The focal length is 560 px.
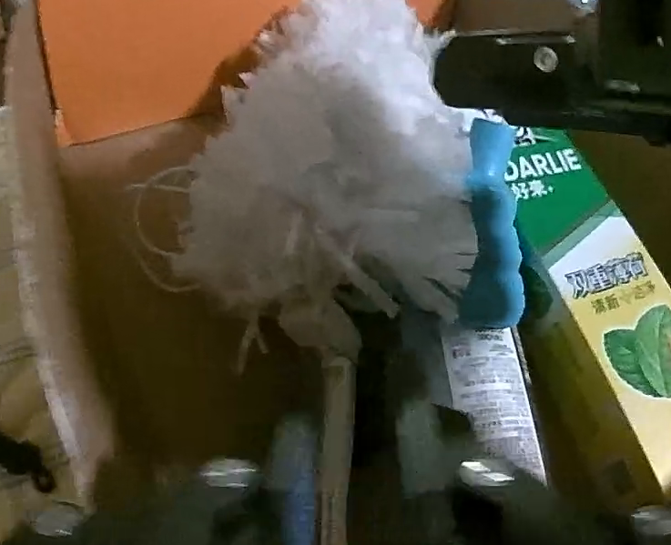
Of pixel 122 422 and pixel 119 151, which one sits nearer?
pixel 122 422

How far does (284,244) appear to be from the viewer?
163mm

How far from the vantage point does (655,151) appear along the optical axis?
23.2 centimetres

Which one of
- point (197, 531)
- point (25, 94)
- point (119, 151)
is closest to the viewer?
point (197, 531)

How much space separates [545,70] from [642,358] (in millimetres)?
127

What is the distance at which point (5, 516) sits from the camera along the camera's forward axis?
159 millimetres

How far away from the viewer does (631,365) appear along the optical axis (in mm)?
181

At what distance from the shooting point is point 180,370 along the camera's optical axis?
0.663ft

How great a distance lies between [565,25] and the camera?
25.3 centimetres

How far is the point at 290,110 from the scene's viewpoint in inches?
7.08

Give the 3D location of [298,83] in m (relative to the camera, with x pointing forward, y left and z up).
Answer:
(0.187, 0.013, 0.065)

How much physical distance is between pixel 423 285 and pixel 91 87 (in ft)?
0.576

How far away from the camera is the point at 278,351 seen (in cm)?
21.3

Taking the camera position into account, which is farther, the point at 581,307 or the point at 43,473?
the point at 581,307

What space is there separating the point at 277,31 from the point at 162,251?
121 millimetres

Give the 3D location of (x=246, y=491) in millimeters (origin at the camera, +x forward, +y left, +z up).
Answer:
(80, 13, -33)

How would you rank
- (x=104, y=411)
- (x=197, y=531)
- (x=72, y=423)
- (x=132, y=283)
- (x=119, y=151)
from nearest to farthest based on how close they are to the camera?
(x=197, y=531)
(x=72, y=423)
(x=104, y=411)
(x=132, y=283)
(x=119, y=151)

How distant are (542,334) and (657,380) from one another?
0.163ft

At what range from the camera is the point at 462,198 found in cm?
18.4

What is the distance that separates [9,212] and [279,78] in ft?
0.466

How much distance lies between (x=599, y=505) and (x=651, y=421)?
43mm

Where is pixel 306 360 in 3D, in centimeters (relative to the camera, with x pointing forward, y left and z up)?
(20.7, 1.1, -3.3)

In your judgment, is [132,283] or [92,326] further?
[132,283]
